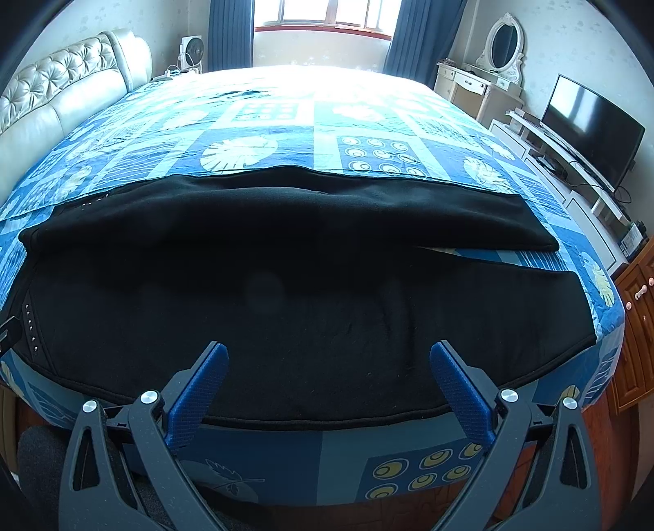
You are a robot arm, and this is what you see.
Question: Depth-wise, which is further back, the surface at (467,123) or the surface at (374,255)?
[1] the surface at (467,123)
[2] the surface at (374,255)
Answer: [1]

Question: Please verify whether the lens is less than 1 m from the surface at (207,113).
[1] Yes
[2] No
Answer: [1]

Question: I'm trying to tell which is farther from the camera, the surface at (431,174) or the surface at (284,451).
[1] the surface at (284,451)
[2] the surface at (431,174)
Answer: [2]

